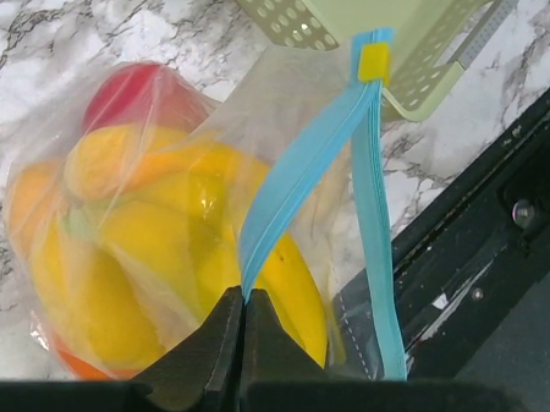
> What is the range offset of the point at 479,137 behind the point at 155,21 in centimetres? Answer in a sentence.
The point at 479,137 is 12.0 cm farther back.
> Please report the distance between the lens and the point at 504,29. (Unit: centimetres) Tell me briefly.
Maybe 49.2 cm.
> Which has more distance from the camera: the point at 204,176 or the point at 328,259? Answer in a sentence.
The point at 328,259 is farther.
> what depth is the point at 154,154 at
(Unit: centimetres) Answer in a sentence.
The depth is 22.5 cm.
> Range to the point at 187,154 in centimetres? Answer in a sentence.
It's 22.2 cm away.
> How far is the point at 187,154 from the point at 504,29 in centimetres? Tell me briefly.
About 41.2 cm apart.
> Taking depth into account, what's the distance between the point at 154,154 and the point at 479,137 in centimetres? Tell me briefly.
About 36.7 cm.
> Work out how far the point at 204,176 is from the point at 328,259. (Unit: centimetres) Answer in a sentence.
That's roughly 22.4 cm.
